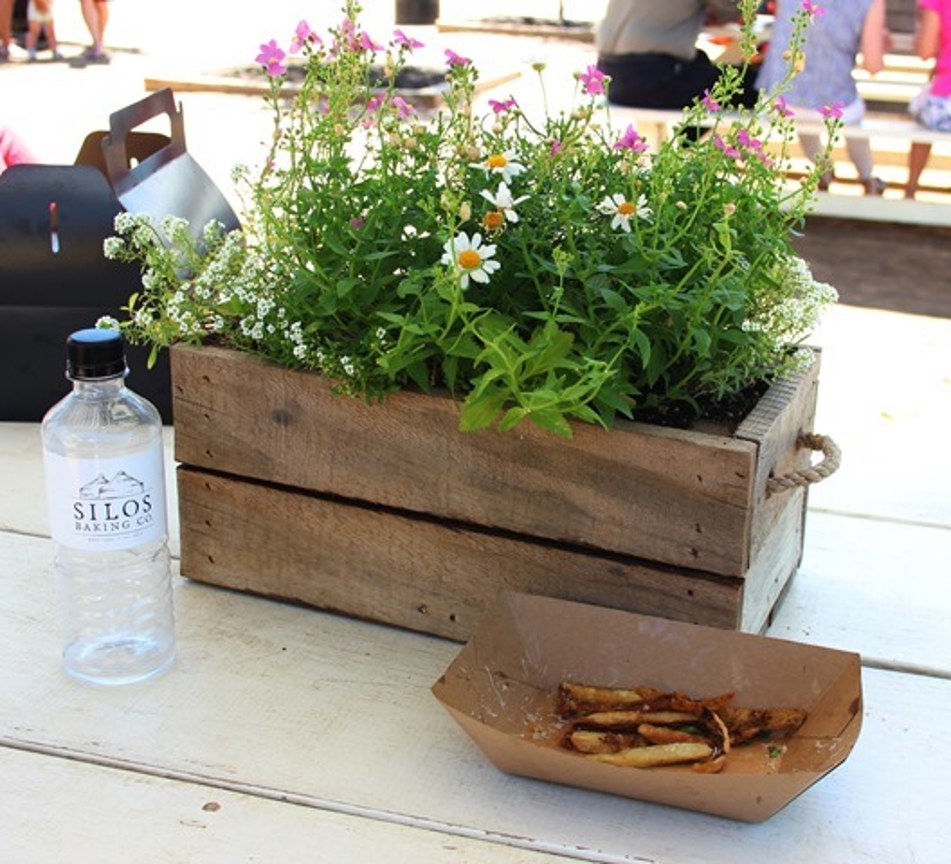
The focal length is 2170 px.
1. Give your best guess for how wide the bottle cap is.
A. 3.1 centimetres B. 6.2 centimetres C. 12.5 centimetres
A
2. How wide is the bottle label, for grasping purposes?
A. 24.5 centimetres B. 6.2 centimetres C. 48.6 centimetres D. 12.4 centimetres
B
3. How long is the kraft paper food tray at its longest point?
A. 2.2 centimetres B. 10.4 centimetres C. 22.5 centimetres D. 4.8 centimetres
C
